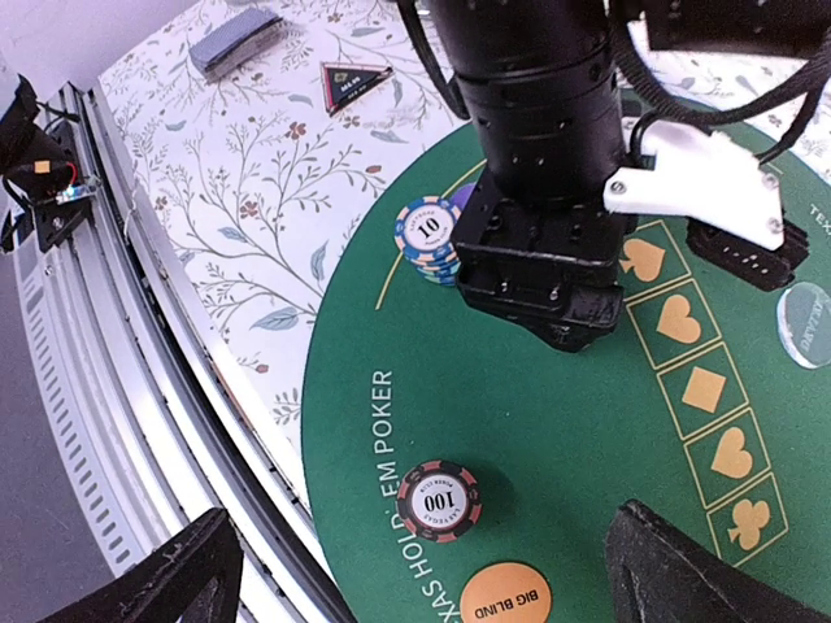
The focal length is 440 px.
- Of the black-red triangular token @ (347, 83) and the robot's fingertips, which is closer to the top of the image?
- the black-red triangular token @ (347, 83)
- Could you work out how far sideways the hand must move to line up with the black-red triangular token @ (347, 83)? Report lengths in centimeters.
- 5.8 centimeters to the left
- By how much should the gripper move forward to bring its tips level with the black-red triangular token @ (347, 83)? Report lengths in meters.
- 0.316 meters
